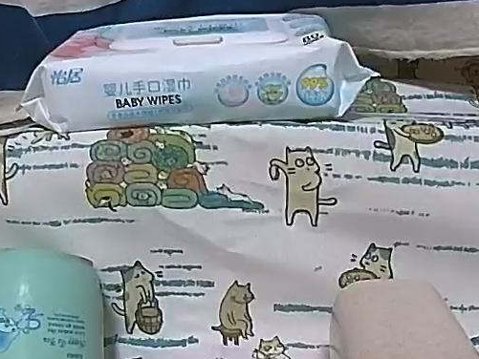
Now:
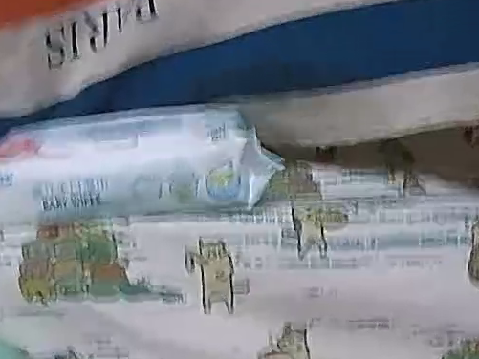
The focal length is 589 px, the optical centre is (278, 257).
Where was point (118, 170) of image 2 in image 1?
[200, 69]
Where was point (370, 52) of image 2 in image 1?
out of view
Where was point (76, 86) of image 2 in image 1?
out of view
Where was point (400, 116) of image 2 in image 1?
out of view
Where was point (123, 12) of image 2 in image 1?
out of view
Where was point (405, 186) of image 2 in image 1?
out of view
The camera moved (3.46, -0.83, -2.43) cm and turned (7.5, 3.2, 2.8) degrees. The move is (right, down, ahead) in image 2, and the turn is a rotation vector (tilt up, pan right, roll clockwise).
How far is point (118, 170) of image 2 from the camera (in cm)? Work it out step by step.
Match in image 1: (200, 69)
Lens distortion: too large to triangulate
Depth: about 37.1 cm
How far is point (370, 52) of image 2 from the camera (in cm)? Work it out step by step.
Match in image 1: out of view, so can't triangulate
Depth: about 43.1 cm
